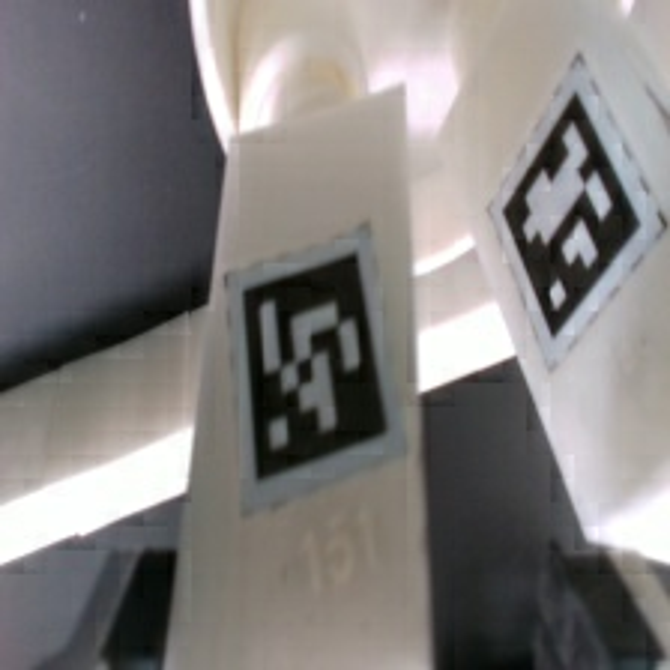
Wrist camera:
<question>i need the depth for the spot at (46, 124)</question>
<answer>Somewhere near 13.7 cm.</answer>
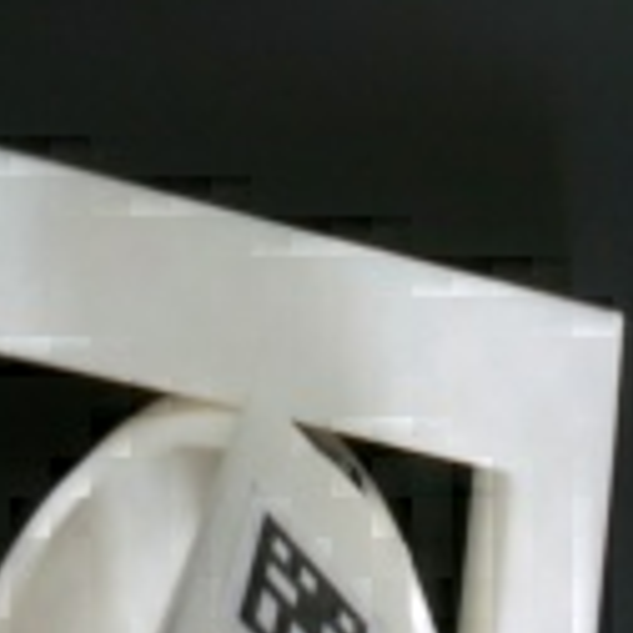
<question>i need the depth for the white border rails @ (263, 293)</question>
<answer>Somewhere near 14.7 cm.</answer>
